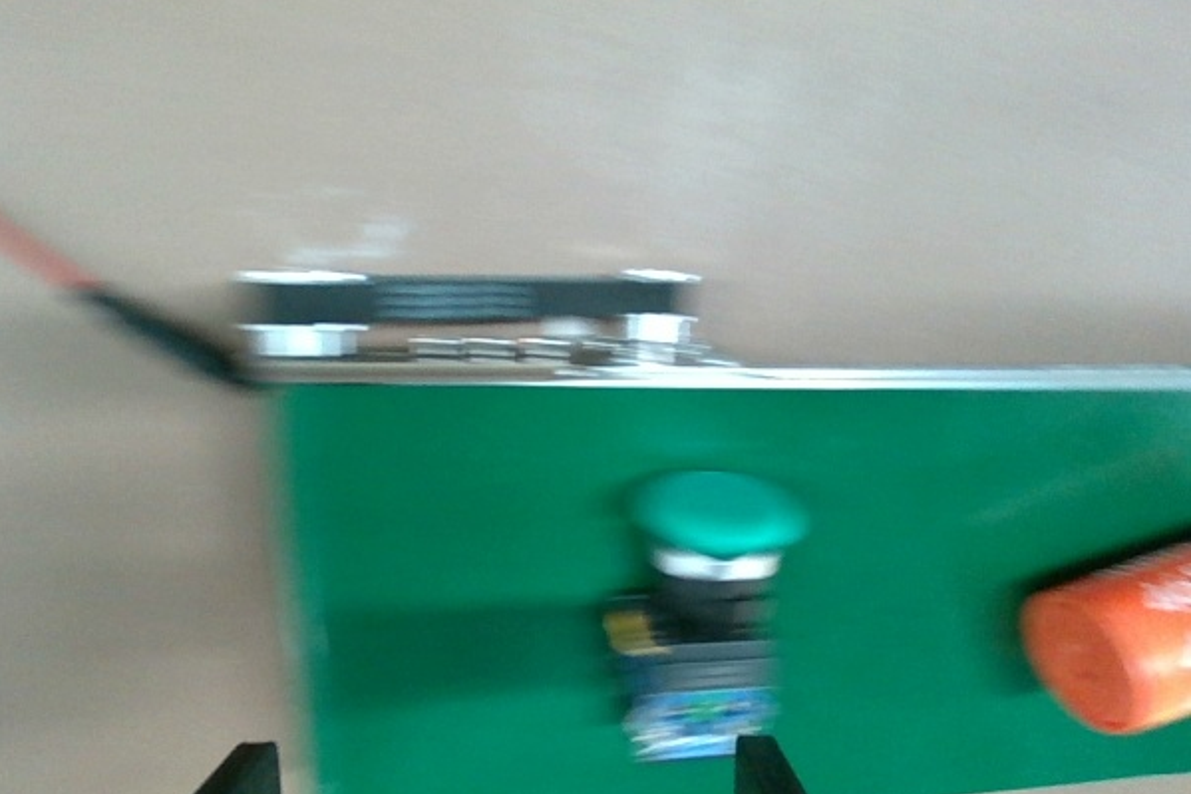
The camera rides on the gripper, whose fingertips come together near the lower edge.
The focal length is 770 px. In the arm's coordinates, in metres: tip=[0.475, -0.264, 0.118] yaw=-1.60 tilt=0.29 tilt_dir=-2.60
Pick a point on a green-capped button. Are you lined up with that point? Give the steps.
Green-capped button: pixel (710, 514)
Going straight down, the gripper lands at: (490, 614)
Error right in the picture ≈ 0.062 m
Error up in the picture ≈ 0.028 m
Picture right, in the arm's axes = (cos(yaw), sin(yaw)) = (cos(-1.60), sin(-1.60)) = (-0.029, -1.000)
Picture up, in the arm's axes = (-sin(yaw), cos(yaw)) = (1.000, -0.029)
Move = error right × picture right + error up × picture up = 0.062 × (-0.029, -1.000) + 0.028 × (1.000, -0.029) = (0.026, -0.063) m
New position = tip + move = (0.475, -0.264) + (0.026, -0.063) = (0.501, -0.327) m
Distance to move = √(0.026² + (-0.063)²) = 0.068 m
Lined up (within 0.02 m)? 0.068 ≥ 0.02, so no
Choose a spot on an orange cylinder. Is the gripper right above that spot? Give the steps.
Orange cylinder: pixel (1108, 633)
Going straight down, the gripper lands at: (490, 614)
Error right in the picture ≈ 0.176 m
Error up in the picture ≈ -0.011 m
Picture right, in the arm's axes = (cos(yaw), sin(yaw)) = (cos(-1.60), sin(-1.60)) = (-0.029, -1.000)
Picture up, in the arm's axes = (-sin(yaw), cos(yaw)) = (1.000, -0.029)
Move = error right × picture right + error up × picture up = 0.176 × (-0.029, -1.000) + (-0.011) × (1.000, -0.029) = (-0.016, -0.176) m
New position = tip + move = (0.475, -0.264) + (-0.016, -0.176) = (0.459, -0.440) m
Distance to move = √((-0.016)² + (-0.176)²) = 0.177 m
Lined up (within 0.02 m)? 0.177 ≥ 0.02, so no
